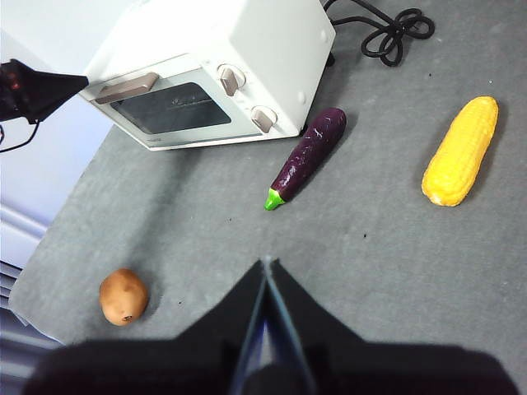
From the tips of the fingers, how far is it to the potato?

44.7cm.

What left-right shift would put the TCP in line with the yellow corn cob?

Right: 18.8cm.

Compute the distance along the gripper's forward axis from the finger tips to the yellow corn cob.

24.2cm.

